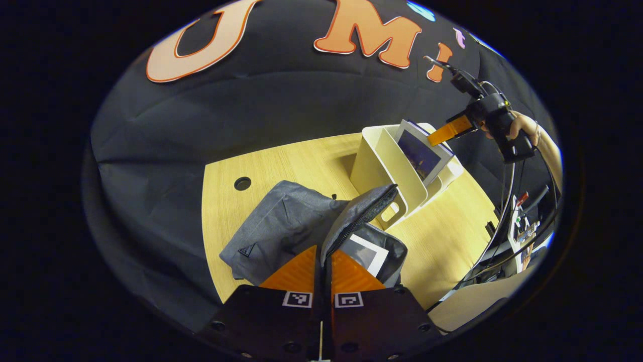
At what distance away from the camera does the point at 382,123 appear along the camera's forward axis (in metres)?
0.697

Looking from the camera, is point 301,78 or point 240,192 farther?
point 240,192

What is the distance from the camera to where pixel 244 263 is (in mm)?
288

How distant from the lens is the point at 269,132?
0.509 metres

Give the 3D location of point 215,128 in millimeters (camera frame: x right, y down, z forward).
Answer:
(-317, -187, 382)

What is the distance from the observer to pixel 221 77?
249mm

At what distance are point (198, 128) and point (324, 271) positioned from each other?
1.650 feet

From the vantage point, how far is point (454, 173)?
16.69 inches

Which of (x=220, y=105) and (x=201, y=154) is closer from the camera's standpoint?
(x=220, y=105)

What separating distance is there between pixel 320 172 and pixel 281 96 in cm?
30.9

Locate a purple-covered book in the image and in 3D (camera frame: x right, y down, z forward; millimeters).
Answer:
(421,153), at (266, -90, 358)

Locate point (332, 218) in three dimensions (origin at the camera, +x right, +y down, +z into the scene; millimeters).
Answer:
(29, 100, 390)

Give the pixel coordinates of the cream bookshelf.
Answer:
(387,164)

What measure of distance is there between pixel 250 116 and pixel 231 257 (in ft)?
1.424

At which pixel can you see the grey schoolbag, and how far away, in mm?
[282, 225], 366 mm

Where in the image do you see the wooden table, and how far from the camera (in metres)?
[282,161], 0.567 metres

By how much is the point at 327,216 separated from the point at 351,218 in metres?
0.266

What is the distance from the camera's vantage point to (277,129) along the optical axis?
1.672 feet

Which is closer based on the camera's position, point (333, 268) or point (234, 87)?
point (333, 268)

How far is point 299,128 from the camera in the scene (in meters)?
0.546

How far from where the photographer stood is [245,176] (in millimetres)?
512
